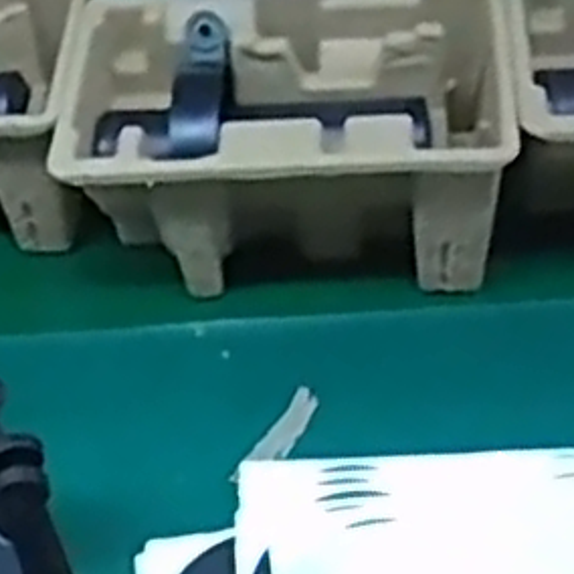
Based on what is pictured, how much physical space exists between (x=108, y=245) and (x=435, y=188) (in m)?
0.20

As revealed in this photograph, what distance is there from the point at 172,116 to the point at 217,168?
6.3cm

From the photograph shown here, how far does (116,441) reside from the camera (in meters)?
0.61

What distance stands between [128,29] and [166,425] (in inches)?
8.82

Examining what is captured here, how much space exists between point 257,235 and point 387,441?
13.5 cm

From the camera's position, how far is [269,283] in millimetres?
707

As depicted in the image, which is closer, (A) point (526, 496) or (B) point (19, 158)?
(A) point (526, 496)

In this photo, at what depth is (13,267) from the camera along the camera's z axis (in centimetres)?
74.2

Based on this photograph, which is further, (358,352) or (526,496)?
(358,352)

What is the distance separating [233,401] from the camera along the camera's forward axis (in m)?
0.64

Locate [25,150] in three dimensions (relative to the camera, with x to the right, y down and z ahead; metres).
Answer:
(-0.137, -0.071, 0.665)

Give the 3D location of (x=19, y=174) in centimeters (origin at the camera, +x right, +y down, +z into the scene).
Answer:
(-14.4, -6.0, 68.2)

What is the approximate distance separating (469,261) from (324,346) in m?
0.09

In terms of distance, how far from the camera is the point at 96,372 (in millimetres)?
647

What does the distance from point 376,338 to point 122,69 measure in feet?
0.69

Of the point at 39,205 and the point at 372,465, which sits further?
the point at 39,205

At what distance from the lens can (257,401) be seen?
0.64m

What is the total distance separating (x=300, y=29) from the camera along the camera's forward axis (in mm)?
711

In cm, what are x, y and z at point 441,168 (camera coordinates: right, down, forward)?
(7.1, -5.4, 60.0)

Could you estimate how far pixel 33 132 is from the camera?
0.65m

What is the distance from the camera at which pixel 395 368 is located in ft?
2.15
